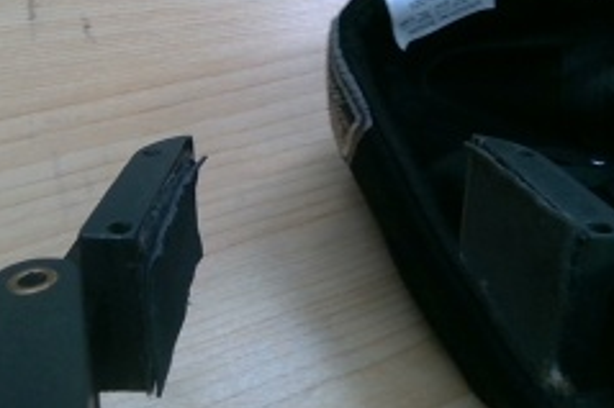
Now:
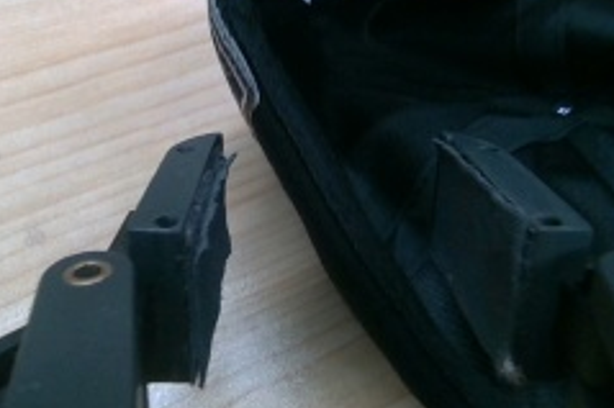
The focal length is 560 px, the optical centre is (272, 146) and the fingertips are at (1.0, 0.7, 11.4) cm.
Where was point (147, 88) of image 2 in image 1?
[235, 114]
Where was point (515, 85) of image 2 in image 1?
[557, 139]
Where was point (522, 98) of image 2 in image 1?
[562, 149]
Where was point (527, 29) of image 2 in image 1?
[571, 88]
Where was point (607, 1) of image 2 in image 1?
out of view
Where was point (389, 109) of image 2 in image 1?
[448, 149]
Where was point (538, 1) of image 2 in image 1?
[581, 65]
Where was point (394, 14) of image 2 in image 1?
[453, 68]
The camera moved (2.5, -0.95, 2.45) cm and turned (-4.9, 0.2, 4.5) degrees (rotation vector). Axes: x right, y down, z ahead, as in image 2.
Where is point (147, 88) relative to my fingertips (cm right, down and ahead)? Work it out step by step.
Match in image 1: (235, 114)
Lens distortion: small
Without the rotation = (235, 114) rotated by (4.9, -0.2, -4.5) degrees = (228, 69)
Disparity in x = 228 - 147 = 81 px
Pixels from centre = 228 - 272 = -44 px
Depth = (focal length * move right - pixels from centre * move ahead) / disparity = (560 * 2.5 - (-44) * 2.45) / 81 = (1400 - (-107.8)) / 81 = 1507.8 / 81 = 18.6 cm
Right of the camera = (x - centre x) * depth / focal length = (147 - 272) * 18.6 / 560 = -4.2 cm
Down from the camera = (y - centre y) * depth / focal length = (88 - 146) * 18.6 / 560 = -1.9 cm
From the fingertips = (right, down, depth) - fingertips = (-4.2, -1.9, 18.6) - (1.0, 0.7, 11.4) = (-5.2, -2.6, 7.2) cm
Between the fingers? no
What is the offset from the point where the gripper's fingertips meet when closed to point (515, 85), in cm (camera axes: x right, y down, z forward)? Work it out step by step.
Match in image 1: (557, 139)
Lens distortion: small
Without the rotation = (557, 139) rotated by (4.9, -0.2, -4.5) degrees = (553, 69)
Disparity in x = 553 - 515 = 38 px
Pixels from centre = 553 - 272 = 281 px
Depth = (focal length * move right - pixels from centre * move ahead) / disparity = (560 * 2.5 - 281 * 2.45) / 38 = (1400 - 688.45) / 38 = 711.55 / 38 = 18.7 cm
Right of the camera = (x - centre x) * depth / focal length = (515 - 272) * 18.7 / 560 = 8.1 cm
Down from the camera = (y - centre y) * depth / focal length = (85 - 146) * 18.7 / 560 = -2.0 cm
From the fingertips = (right, down, depth) - fingertips = (8.1, -2.0, 18.7) - (1.0, 0.7, 11.4) = (7.1, -2.7, 7.3) cm
Between the fingers? no
